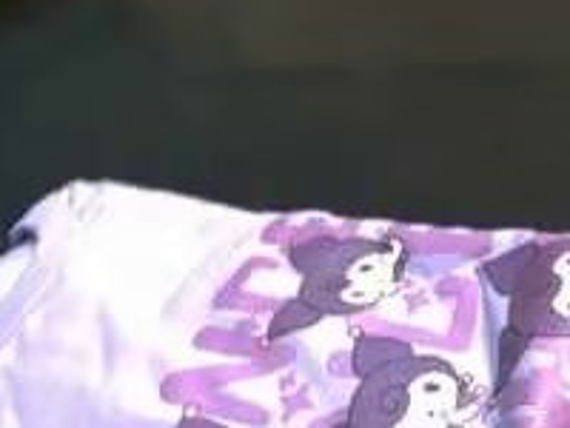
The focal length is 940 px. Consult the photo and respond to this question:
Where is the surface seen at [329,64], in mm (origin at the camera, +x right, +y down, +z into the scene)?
(27, -85, 555)

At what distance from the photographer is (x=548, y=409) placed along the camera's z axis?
0.745 feet

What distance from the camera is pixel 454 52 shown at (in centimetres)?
50.0

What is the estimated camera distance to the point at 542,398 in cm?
22.9

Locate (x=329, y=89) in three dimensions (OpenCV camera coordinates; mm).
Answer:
(26, -67, 525)

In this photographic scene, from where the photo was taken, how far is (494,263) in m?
0.28

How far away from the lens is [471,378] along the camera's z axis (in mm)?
250

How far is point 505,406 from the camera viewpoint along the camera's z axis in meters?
0.23

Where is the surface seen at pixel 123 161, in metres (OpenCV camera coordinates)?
(-0.086, -0.028, 0.561)

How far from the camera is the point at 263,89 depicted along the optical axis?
0.56 m

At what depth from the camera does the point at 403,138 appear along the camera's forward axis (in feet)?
1.46

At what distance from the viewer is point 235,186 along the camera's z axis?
1.559 ft

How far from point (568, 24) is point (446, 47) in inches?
2.71
